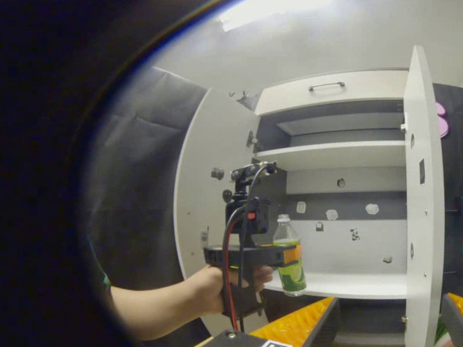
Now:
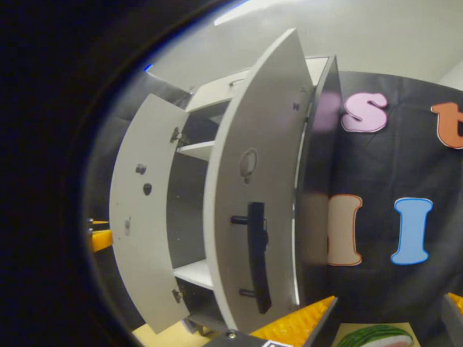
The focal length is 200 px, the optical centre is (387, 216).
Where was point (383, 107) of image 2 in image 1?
[443, 115]
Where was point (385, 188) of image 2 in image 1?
[455, 187]
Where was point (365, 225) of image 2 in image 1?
hidden
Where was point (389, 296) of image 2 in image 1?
[460, 283]
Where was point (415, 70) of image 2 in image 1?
[442, 72]
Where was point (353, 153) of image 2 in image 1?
hidden
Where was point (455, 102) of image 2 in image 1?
out of view
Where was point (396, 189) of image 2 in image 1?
out of view
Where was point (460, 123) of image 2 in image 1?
out of view
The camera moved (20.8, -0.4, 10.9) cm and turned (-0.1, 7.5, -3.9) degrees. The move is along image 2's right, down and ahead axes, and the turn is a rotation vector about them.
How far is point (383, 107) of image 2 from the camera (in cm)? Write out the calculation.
Match in image 1: (443, 115)
Lens distortion: too large to triangulate
Estimated depth ≈ 74.8 cm
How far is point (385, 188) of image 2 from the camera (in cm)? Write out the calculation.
Match in image 1: (455, 187)
Lens distortion: too large to triangulate
Estimated depth ≈ 78.0 cm
